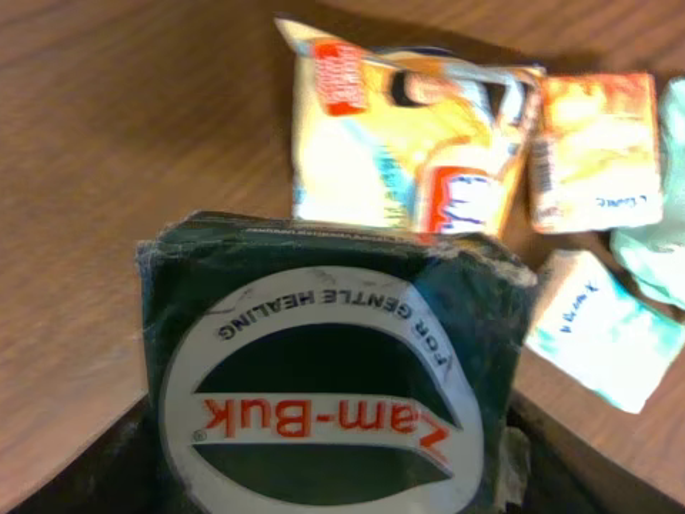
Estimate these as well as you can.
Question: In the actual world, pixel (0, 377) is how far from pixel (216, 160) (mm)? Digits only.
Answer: 136

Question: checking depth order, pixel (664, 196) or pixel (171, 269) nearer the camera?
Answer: pixel (171, 269)

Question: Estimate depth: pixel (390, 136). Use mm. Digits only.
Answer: 179

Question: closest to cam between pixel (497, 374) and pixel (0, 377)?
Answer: pixel (497, 374)

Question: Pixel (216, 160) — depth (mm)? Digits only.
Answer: 214

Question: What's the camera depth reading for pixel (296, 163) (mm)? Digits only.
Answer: 205

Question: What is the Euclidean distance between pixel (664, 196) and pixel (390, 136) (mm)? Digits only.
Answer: 160

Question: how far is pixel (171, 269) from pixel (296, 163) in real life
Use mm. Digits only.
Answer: 144

